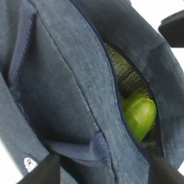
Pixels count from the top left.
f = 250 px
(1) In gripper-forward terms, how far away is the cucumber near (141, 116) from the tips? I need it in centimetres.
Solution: Looks like 9.5 cm.
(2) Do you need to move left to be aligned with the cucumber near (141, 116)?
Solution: no
